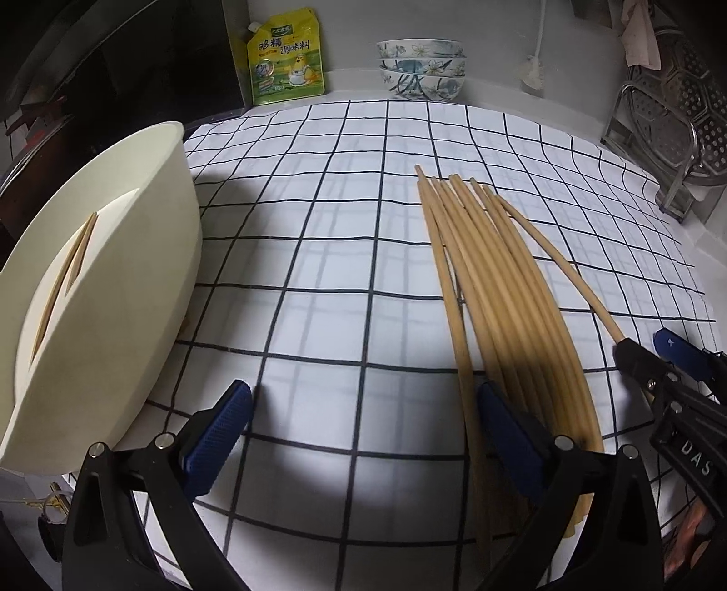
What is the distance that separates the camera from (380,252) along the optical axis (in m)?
0.158

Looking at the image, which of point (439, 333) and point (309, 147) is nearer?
point (439, 333)

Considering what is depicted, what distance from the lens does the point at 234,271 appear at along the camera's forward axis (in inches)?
6.14

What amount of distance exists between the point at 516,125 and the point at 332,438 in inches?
14.10

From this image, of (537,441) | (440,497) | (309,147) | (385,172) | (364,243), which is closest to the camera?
(537,441)

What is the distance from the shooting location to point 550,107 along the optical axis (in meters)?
0.317

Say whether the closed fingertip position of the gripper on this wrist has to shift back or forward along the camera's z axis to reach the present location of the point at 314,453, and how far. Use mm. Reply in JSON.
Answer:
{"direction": "back", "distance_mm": 29}

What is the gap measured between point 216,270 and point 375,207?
0.113 metres

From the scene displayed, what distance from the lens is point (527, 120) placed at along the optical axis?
0.239 metres

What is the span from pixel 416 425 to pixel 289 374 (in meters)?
0.060

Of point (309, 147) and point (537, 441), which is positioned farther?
point (309, 147)

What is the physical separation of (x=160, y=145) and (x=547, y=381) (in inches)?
12.10

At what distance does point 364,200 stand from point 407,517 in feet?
0.612

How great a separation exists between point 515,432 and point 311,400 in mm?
83

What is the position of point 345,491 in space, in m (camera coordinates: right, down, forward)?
(-0.007, 0.074, 0.093)

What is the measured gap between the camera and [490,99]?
340mm

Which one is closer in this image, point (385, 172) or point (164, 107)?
point (385, 172)

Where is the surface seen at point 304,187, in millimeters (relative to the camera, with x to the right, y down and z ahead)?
(-46, -91, 198)

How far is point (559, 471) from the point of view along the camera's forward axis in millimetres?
51

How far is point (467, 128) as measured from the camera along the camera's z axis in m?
0.251

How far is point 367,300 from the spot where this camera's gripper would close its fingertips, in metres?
0.039

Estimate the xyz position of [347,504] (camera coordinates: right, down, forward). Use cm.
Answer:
(-0.6, 7.9, 8.9)

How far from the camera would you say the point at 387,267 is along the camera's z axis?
0.500 feet

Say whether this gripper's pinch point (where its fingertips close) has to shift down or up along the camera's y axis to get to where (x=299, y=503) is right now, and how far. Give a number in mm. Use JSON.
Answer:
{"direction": "down", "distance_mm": 45}

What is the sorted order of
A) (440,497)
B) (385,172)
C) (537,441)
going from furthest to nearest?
(385,172), (440,497), (537,441)

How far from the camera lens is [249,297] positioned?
0.145 m

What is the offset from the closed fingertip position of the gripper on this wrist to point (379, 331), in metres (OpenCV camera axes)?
(0.008, -0.022, 0.001)
